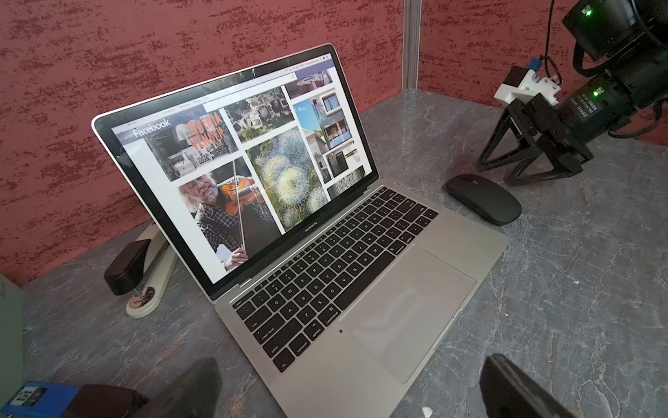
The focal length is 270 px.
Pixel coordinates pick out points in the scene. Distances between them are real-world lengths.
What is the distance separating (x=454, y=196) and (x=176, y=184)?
1.215 feet

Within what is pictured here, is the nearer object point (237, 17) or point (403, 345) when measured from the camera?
point (403, 345)

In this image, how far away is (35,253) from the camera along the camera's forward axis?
42.7cm

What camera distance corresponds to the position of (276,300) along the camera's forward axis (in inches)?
12.55

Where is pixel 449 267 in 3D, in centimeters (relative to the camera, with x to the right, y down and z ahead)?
(13.8, 6.5, 31.7)

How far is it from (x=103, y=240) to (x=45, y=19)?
0.957ft

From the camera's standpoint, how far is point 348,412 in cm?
22.8

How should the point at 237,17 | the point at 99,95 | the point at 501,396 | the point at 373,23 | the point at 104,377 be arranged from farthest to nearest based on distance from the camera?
the point at 373,23, the point at 237,17, the point at 99,95, the point at 104,377, the point at 501,396

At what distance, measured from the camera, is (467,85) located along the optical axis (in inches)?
27.78

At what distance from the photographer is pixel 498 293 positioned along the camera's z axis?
0.292 metres

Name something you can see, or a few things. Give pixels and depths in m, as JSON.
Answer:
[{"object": "black mouse", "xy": [484, 198], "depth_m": 0.383}]

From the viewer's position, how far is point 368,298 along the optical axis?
303 mm

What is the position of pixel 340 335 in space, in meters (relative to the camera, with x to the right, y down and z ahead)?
(0.008, 0.121, 0.277)

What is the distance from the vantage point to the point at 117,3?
0.380 meters

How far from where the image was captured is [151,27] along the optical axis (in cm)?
41.1

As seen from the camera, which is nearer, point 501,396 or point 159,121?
point 501,396

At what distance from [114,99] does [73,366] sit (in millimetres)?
324

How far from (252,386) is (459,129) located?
56.0 centimetres
